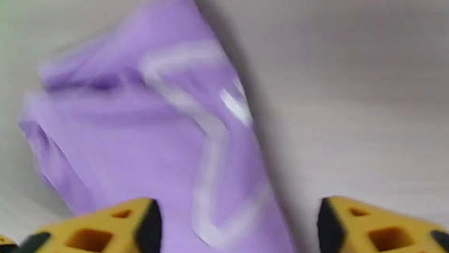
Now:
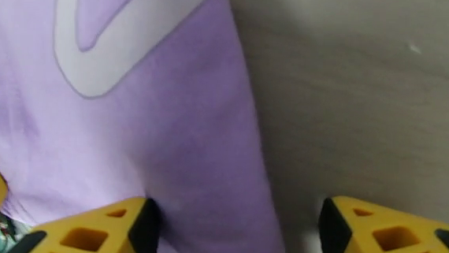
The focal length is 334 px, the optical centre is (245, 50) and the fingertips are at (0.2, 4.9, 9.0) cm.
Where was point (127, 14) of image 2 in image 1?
[239, 212]
